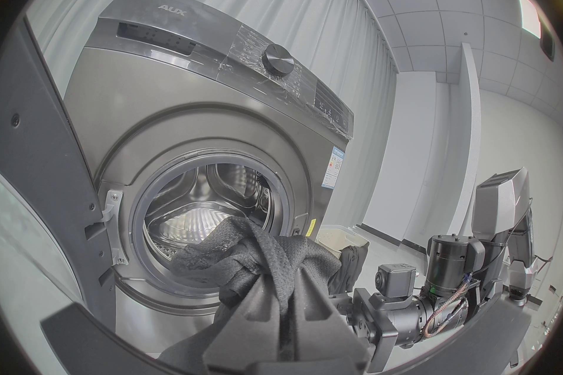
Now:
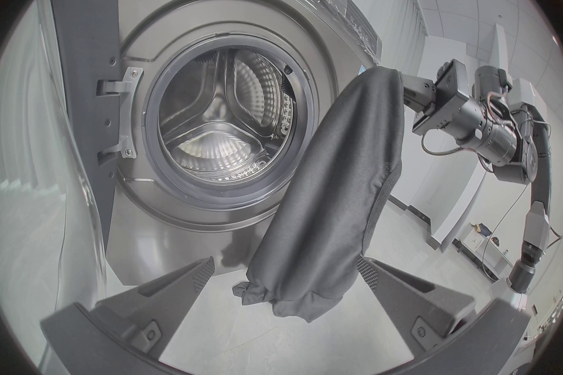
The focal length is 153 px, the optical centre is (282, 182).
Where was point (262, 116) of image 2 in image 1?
[245, 189]
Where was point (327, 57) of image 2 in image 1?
[298, 152]
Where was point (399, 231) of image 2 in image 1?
hidden
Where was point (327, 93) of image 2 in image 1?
[301, 183]
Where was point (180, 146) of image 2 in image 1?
[166, 222]
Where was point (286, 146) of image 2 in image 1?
[266, 231]
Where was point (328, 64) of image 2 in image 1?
[300, 158]
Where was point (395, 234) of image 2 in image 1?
hidden
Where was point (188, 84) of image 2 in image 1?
hidden
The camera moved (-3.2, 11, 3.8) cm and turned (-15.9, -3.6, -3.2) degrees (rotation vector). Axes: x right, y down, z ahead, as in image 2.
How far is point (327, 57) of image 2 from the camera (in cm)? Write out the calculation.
In image 1: (298, 152)
Lens distortion: too large to triangulate
Depth by eye: about 25.4 cm
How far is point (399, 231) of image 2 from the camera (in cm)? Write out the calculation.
In image 1: hidden, so can't triangulate
Depth by eye: about 125.5 cm
